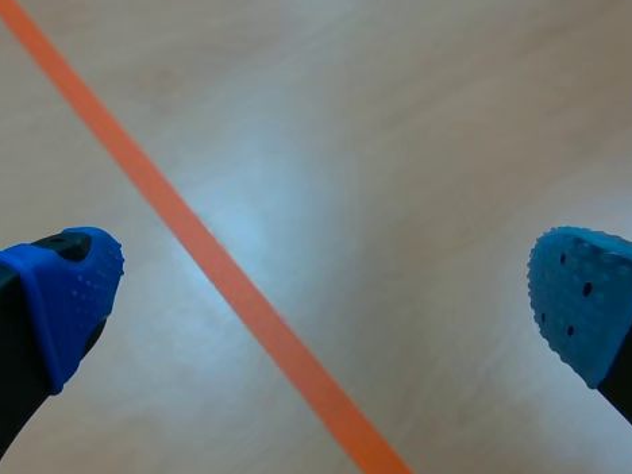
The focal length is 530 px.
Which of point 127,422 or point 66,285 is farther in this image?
point 127,422

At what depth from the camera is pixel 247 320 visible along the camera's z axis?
0.983 feet

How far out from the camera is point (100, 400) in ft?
0.869

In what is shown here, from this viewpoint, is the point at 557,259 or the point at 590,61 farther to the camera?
the point at 590,61

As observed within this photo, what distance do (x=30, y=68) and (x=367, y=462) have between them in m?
0.355

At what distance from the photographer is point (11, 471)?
242mm

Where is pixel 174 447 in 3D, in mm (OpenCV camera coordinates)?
(-70, 104, 259)

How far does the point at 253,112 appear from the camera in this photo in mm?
384

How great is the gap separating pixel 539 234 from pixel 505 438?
14.0 centimetres

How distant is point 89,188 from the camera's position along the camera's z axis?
13.03 inches

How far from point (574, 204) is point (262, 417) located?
26.0cm

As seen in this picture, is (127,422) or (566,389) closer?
(127,422)

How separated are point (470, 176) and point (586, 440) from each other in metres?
0.179

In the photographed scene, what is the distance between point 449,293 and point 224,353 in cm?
13.9

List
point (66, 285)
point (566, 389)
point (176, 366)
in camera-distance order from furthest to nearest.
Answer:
point (566, 389)
point (176, 366)
point (66, 285)

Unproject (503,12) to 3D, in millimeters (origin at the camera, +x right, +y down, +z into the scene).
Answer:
(172, -207, 492)

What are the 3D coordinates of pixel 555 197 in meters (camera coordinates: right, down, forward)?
(0.167, -0.028, 0.380)

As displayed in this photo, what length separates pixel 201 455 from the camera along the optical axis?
0.851 feet

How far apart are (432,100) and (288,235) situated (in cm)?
17.3

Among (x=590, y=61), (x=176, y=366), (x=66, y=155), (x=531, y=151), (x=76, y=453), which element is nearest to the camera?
(x=76, y=453)

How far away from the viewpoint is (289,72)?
412 mm

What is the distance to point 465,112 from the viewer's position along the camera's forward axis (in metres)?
0.414

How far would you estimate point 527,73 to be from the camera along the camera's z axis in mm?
449
